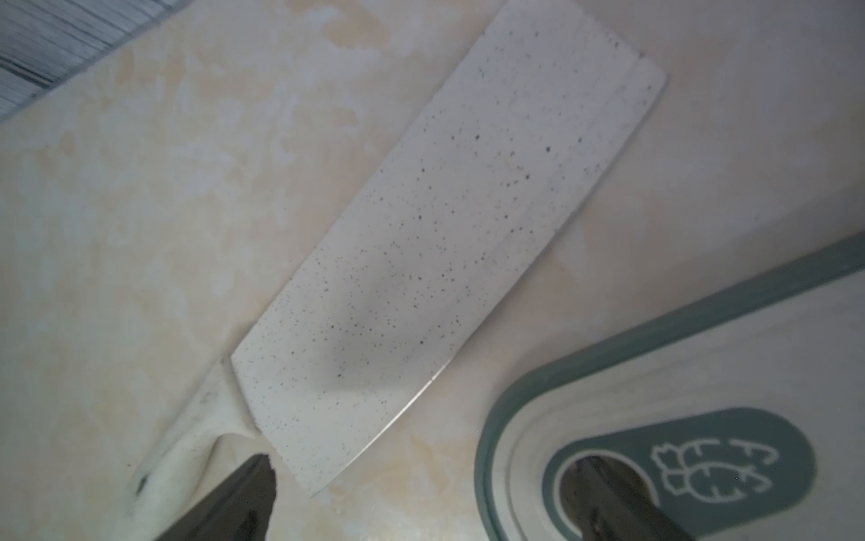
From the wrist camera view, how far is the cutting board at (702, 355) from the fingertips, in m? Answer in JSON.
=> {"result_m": 0.087}
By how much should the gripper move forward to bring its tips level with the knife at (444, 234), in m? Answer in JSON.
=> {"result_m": 0.048}
